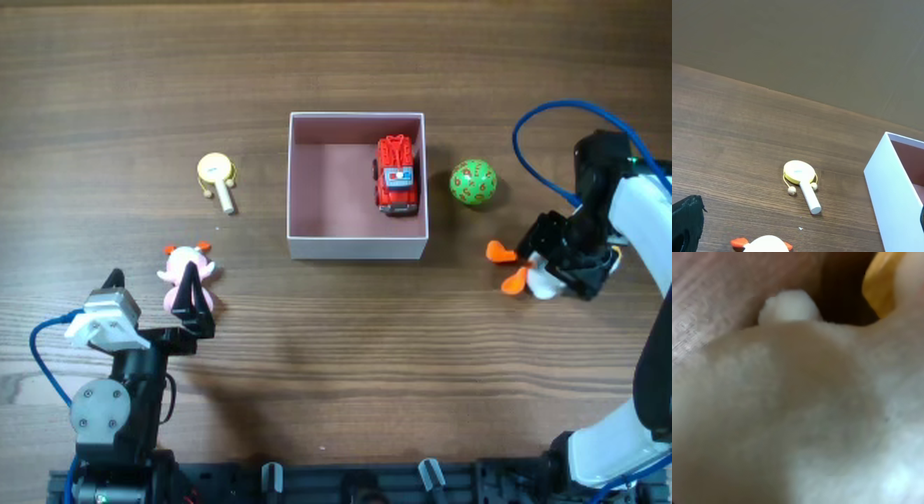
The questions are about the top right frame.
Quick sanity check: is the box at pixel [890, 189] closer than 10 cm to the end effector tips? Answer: no
